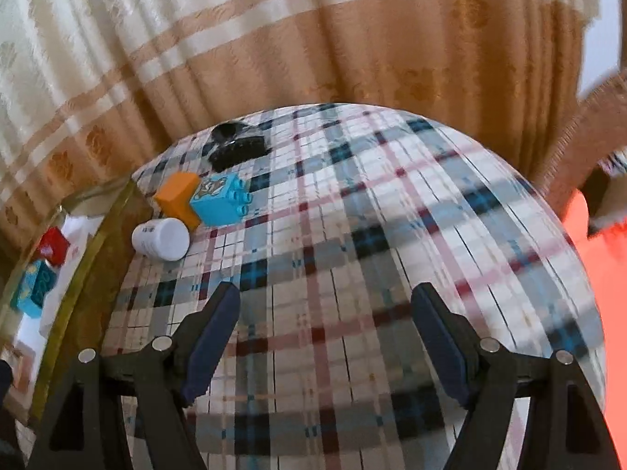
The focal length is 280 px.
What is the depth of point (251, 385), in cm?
13.1
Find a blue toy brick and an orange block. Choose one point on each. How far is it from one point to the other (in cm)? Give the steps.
Blue toy brick: pixel (222, 199), depth ≈ 21.7 cm
Orange block: pixel (173, 195), depth ≈ 22.3 cm
Gap across the image ≈ 5.0 cm
Depth gap = 22.3 − 21.7 = 0.6 cm
Total distance = √(gap across the image² + depth gap²) = √(5.0² + 0.6²) = 5.0 cm
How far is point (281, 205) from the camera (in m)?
0.23
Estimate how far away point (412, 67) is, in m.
0.47
